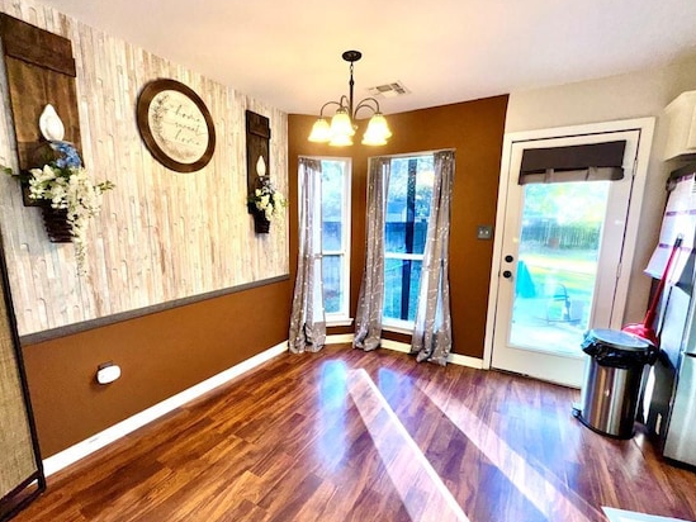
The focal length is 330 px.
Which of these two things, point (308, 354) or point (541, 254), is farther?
point (308, 354)

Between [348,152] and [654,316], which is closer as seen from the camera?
[654,316]

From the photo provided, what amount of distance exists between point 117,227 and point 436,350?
2.92 metres

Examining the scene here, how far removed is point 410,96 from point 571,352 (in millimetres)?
2604

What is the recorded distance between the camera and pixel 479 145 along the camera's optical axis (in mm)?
3157

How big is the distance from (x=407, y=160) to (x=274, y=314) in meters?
2.11

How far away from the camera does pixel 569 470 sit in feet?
6.42

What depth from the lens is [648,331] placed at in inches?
95.4

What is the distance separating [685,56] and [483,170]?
1332mm

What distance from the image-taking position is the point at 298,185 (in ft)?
11.5

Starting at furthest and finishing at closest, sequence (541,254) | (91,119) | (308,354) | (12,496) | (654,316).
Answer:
(308,354)
(541,254)
(654,316)
(91,119)
(12,496)

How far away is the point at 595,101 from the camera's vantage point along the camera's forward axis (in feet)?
9.09

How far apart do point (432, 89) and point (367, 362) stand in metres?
2.55

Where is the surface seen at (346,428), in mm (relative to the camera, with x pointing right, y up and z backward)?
(-16, -1175, -2273)

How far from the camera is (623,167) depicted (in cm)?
270

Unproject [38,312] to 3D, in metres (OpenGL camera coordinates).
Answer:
(-1.65, -0.27, -1.65)

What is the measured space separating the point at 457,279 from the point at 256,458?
7.75ft

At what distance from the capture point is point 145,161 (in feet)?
7.06

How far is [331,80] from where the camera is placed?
104 inches

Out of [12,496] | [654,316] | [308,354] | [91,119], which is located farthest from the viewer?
[308,354]

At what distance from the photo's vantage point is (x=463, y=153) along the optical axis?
3.22m

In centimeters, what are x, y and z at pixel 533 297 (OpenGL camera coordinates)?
(163, -33, -307)

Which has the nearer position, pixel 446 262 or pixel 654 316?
pixel 654 316
